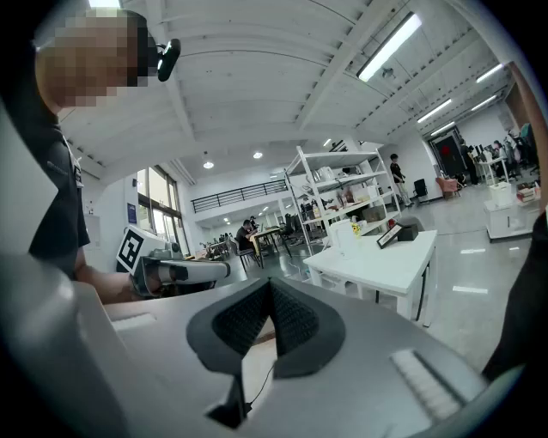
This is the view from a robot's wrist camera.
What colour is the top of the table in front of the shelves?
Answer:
White.
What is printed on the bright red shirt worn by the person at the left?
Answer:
The shirt is dark, not red.
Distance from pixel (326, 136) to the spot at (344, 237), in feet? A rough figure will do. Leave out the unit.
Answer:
9
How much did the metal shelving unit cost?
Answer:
The photo can't tell me what the shelving unit cost.
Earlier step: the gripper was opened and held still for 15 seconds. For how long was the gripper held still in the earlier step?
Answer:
15 seconds.
